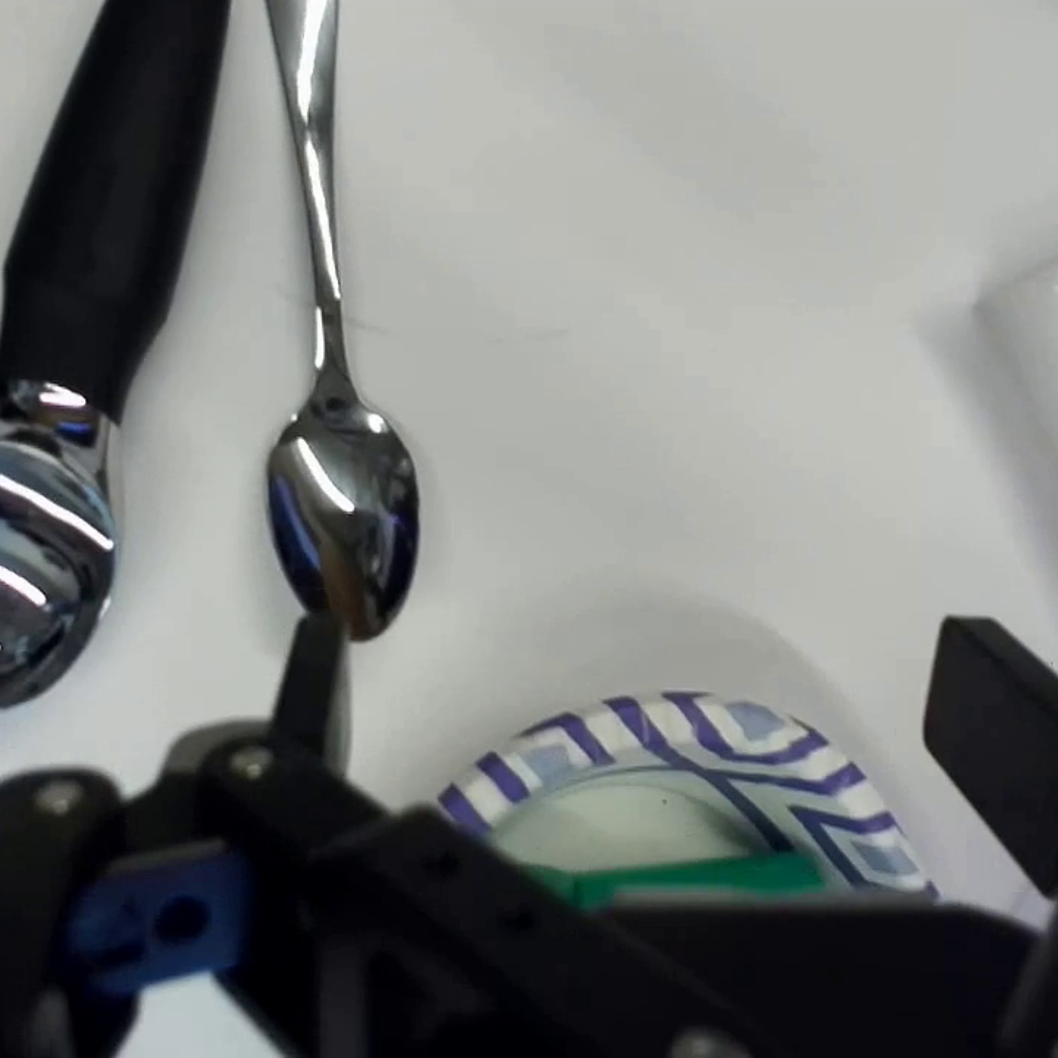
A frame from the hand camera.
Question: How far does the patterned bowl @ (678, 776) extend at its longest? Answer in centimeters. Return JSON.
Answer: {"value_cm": 10.1}

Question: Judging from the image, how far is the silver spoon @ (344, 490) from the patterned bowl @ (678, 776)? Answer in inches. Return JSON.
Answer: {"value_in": 4.3}

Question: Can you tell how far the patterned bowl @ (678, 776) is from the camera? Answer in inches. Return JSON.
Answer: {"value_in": 10.6}

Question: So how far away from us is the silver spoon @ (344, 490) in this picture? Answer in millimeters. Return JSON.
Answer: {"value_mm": 256}

